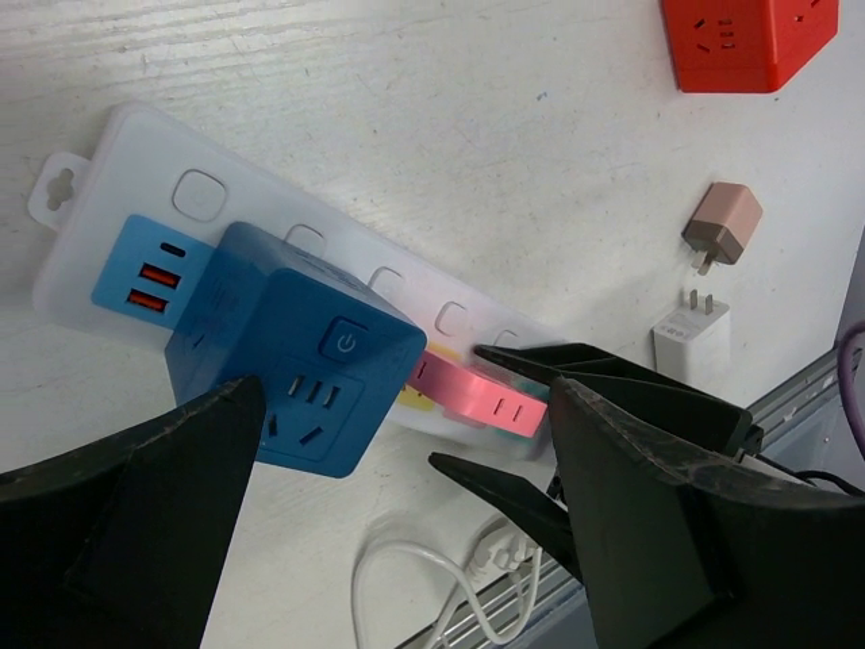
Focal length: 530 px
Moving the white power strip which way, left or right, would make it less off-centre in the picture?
right
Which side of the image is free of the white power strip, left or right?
right
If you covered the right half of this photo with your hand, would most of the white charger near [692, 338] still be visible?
no
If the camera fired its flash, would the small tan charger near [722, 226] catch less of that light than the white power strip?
yes
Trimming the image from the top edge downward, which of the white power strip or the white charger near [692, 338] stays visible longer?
the white charger
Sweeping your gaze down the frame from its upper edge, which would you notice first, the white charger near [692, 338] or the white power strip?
the white power strip
